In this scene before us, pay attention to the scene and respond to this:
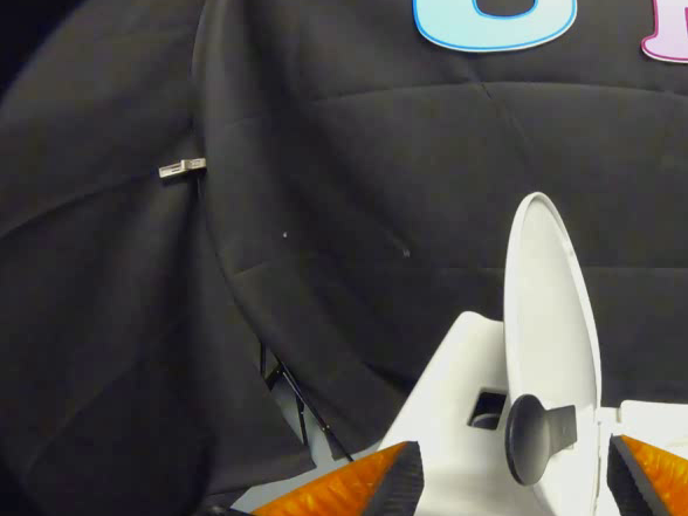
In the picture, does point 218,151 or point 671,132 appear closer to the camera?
point 671,132

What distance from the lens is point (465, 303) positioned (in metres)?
0.773

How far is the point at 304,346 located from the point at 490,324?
64.1 centimetres

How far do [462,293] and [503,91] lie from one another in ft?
1.529

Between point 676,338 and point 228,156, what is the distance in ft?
3.756

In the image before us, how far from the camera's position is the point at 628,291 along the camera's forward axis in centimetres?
59.6

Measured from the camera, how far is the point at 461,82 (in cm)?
59.9

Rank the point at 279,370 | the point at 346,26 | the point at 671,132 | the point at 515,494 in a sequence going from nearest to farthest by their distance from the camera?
the point at 515,494
the point at 671,132
the point at 346,26
the point at 279,370

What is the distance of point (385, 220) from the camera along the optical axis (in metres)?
0.776

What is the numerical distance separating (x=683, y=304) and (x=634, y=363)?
0.671 feet

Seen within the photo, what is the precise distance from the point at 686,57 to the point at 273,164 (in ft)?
2.818

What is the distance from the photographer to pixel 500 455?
302 mm

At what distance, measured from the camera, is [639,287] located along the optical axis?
58.1 centimetres

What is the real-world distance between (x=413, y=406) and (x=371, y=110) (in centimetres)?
59.2

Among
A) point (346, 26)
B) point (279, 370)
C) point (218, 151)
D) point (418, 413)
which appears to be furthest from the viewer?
point (279, 370)

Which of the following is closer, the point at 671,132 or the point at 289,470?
the point at 671,132

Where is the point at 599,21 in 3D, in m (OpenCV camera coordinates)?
(0.360, -0.497, 0.437)

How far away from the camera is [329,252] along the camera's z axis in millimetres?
883

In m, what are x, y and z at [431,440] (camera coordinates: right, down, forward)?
(0.072, 0.208, 0.338)

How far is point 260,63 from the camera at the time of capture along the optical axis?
765mm

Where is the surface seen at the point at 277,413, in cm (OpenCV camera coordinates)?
(-26.6, 56.4, 119.1)

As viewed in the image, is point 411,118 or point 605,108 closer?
point 605,108

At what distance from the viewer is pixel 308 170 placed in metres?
0.813
